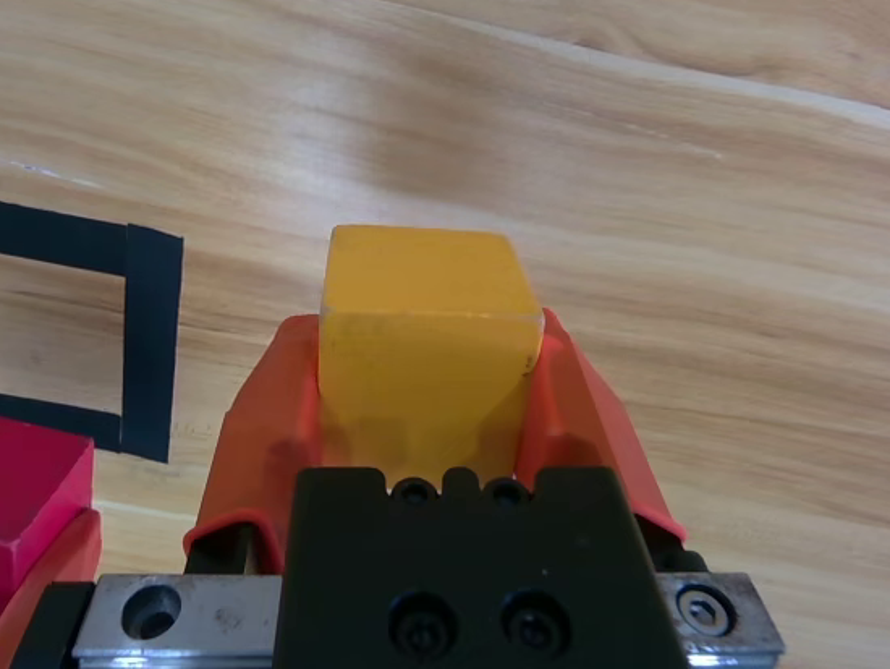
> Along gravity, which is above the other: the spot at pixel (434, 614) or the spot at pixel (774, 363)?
spot at pixel (434, 614)
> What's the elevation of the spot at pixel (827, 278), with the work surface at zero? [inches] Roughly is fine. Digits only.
0
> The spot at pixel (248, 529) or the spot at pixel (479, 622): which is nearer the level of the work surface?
spot at pixel (248, 529)
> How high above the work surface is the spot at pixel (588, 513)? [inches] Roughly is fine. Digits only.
6
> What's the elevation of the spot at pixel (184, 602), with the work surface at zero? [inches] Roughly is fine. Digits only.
6
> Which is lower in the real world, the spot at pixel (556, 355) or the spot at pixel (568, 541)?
spot at pixel (556, 355)
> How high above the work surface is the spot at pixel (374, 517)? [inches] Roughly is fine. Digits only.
6
